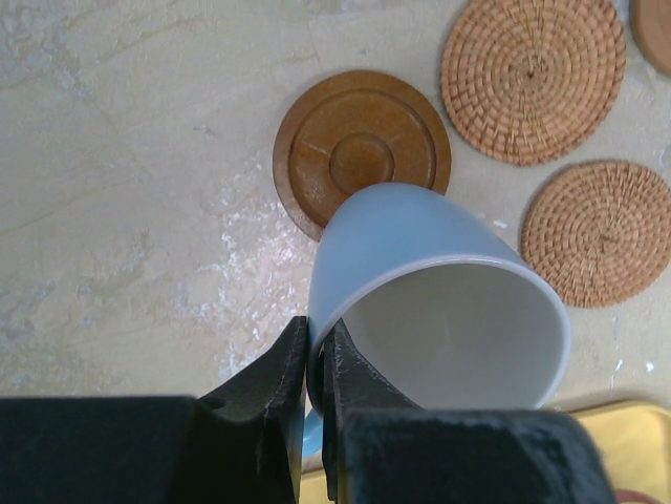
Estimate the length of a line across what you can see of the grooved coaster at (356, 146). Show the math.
Real size ≈ 10.6 cm
Edges: (274, 177), (437, 115)
Size in the image = √((437 − 274)² + (177 − 115)²) = 174 px
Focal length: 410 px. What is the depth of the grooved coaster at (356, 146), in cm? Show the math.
Depth = focal length × real size / size in the image = 410 × 10.6 / 174 = 25.0 cm
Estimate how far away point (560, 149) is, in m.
0.25
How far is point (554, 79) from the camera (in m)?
0.24
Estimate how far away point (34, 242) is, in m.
0.28
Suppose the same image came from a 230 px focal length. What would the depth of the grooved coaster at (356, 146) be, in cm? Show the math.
Depth = focal length × real size / size in the image = 230 × 10.6 / 174 = 14.0 cm
